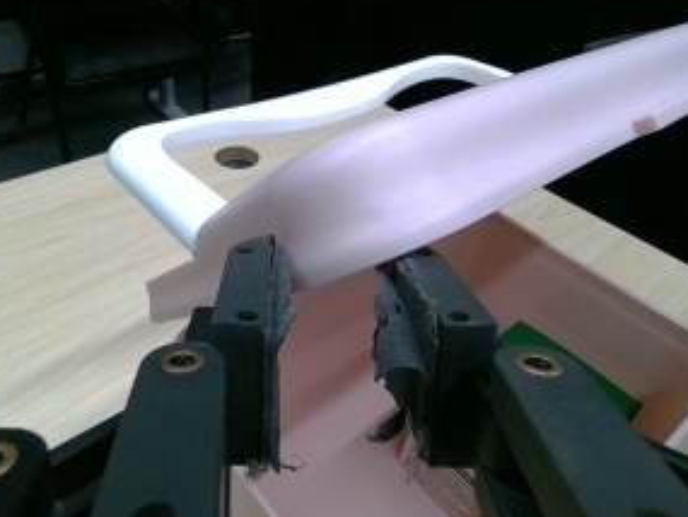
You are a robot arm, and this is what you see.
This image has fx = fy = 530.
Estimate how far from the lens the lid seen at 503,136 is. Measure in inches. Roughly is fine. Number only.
5
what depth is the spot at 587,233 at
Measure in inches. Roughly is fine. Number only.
22
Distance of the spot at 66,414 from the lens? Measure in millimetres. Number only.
315
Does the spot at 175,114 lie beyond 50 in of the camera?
yes
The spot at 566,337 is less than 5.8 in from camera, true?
no
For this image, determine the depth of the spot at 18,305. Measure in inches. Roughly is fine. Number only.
15
